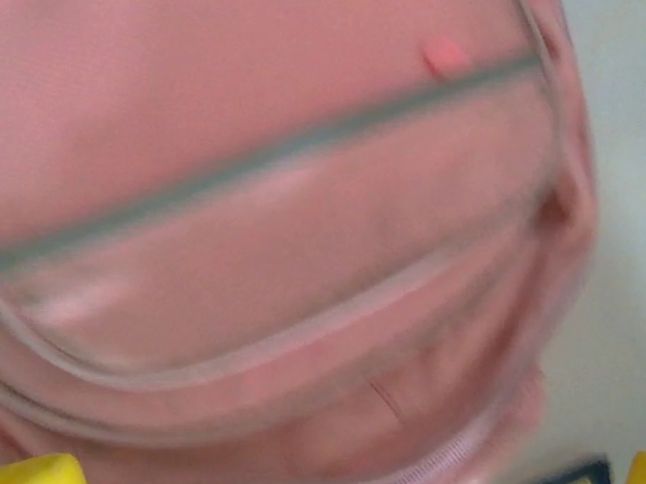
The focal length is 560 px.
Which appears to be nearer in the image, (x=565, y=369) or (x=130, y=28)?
(x=130, y=28)

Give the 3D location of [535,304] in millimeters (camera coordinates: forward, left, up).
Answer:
(224, -88, -26)

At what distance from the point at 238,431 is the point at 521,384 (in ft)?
0.373

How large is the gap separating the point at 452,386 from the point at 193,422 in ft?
0.326

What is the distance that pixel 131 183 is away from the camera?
169 mm

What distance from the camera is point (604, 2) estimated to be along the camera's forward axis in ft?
1.277

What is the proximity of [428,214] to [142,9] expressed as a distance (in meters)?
0.112

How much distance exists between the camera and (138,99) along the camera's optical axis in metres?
0.172

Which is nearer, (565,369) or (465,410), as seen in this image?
(465,410)

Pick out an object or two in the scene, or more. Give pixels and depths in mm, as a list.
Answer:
- bag [247, 221]: 173 mm

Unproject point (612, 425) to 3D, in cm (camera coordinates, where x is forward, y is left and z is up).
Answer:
(32.2, -17.7, -11.2)

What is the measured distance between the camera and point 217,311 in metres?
0.170

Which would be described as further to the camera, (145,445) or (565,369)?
(565,369)

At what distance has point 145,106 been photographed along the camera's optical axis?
17.2 centimetres

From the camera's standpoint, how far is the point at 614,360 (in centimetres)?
33.2

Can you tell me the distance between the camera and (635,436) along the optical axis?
327mm

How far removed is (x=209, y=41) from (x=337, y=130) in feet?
0.159

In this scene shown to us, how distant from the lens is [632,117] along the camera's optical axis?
38.0 centimetres
